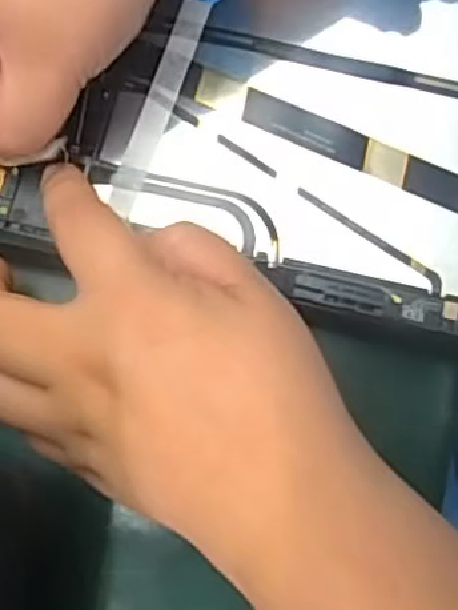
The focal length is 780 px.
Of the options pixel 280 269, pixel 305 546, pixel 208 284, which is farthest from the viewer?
pixel 280 269

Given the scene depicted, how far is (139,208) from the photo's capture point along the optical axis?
0.266 meters

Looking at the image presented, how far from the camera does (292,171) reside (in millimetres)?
267

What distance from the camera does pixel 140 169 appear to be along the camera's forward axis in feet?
0.882

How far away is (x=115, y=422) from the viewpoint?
221 mm

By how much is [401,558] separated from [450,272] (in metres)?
0.098

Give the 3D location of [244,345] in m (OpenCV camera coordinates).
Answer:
(0.005, 0.011, 0.216)

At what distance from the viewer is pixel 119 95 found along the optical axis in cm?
27.3

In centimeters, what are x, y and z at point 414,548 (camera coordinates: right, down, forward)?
(5.1, 6.6, 21.0)

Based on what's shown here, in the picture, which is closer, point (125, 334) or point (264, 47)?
point (125, 334)

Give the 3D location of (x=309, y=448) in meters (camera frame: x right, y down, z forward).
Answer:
(0.022, 0.039, 0.210)

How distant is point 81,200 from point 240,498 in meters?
0.101

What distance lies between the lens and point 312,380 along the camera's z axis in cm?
21.8

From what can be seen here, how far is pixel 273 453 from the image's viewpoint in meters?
0.209

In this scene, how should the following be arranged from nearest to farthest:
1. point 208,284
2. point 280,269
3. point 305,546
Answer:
point 305,546 → point 208,284 → point 280,269

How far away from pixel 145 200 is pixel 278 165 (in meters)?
0.047

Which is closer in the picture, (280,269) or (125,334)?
(125,334)

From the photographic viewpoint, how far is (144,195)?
0.267 metres

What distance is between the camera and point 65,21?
0.221 metres

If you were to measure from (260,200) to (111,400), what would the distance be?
88mm

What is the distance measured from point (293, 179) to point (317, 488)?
0.359 ft

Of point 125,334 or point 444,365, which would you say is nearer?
point 125,334
